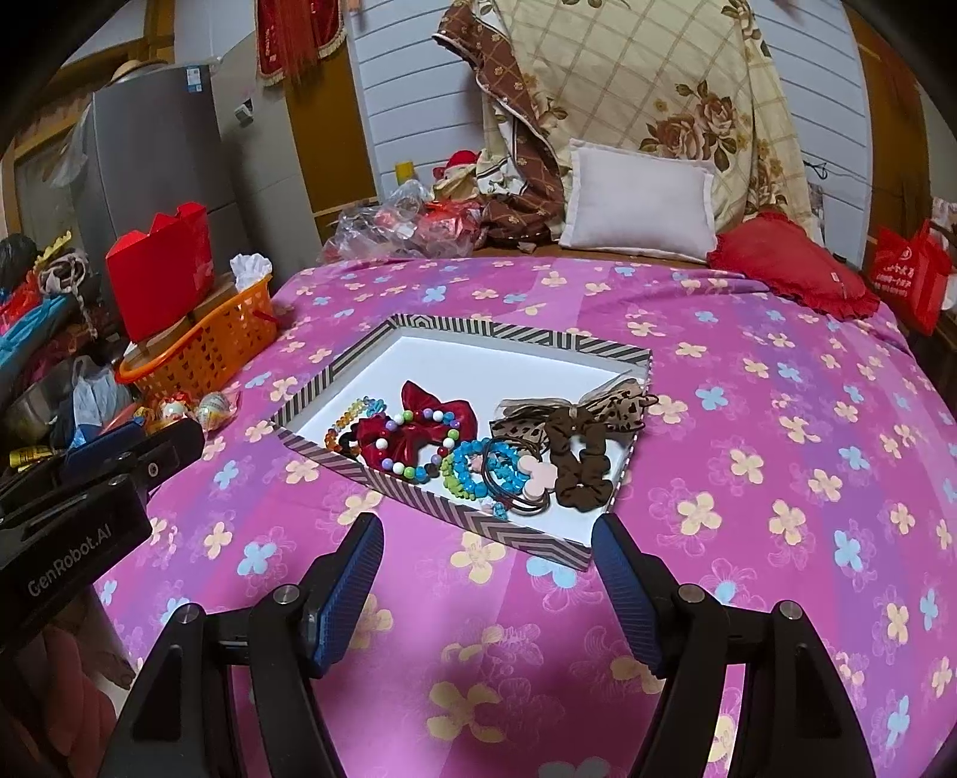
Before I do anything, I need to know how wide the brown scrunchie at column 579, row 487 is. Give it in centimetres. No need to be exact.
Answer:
4 cm
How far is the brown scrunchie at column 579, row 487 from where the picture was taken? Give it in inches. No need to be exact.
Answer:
10 in
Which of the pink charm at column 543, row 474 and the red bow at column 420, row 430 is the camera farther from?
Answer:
the red bow
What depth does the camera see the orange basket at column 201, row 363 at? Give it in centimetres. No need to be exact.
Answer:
44 cm
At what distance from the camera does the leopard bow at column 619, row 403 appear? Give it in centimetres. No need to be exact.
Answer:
27 cm
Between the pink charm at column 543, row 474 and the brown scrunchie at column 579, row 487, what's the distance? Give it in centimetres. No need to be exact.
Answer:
3 cm
